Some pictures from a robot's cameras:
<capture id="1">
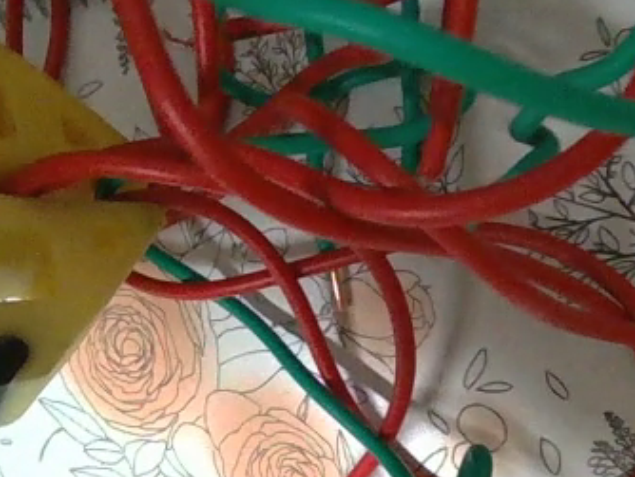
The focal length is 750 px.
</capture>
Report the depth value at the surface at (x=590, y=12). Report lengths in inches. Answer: 4.3 inches
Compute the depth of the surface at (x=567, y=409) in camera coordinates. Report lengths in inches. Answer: 4.5 inches
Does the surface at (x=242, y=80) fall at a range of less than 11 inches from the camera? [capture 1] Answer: Yes
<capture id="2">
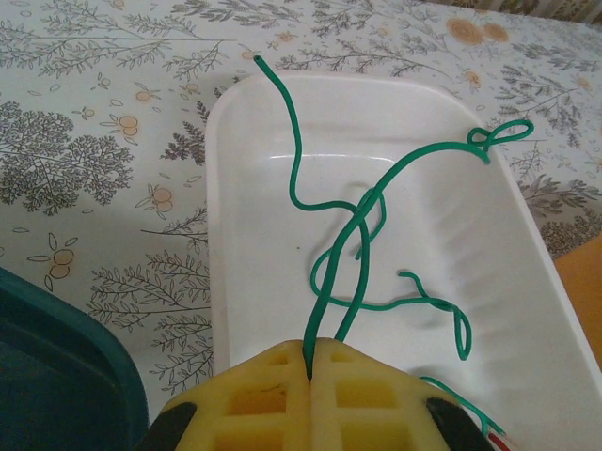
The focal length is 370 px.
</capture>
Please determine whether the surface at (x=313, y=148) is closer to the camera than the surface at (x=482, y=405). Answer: No
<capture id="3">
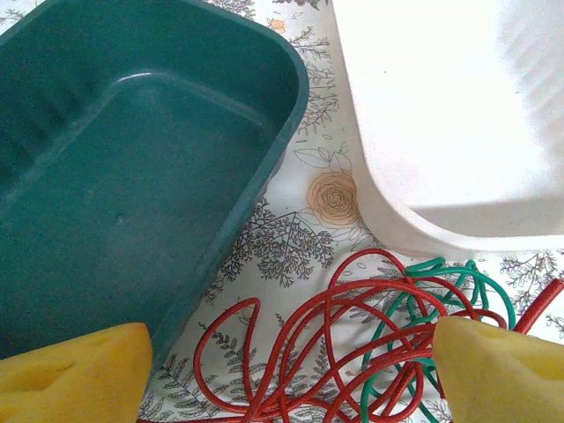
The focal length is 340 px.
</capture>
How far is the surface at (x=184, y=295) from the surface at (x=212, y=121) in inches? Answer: 5.7 inches
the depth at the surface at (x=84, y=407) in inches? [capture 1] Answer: 6.4 inches
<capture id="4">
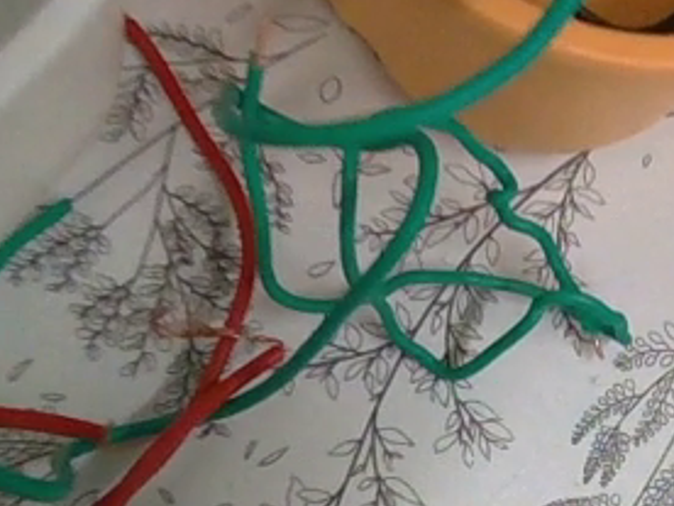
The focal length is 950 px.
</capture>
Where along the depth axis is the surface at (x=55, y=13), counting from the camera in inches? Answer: 5.3 inches
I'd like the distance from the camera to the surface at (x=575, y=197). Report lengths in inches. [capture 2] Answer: 11.8 inches
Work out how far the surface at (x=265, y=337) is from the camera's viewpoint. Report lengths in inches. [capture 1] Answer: 5.3 inches
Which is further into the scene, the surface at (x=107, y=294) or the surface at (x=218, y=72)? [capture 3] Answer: The surface at (x=218, y=72)
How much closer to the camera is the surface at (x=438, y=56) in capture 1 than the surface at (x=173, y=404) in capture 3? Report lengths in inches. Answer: 4.4 inches
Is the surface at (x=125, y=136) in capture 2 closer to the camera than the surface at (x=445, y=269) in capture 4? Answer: No
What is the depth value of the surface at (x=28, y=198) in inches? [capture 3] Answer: 8.3 inches
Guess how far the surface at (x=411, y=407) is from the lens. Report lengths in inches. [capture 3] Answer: 6.0 inches
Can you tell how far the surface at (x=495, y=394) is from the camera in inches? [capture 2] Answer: 8.0 inches
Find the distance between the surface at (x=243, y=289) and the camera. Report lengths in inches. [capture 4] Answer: 7.5 inches
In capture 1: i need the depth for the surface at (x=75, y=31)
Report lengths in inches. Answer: 6.0 inches
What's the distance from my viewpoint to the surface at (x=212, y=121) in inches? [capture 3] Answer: 9.4 inches
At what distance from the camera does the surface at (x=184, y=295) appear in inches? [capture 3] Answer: 5.1 inches
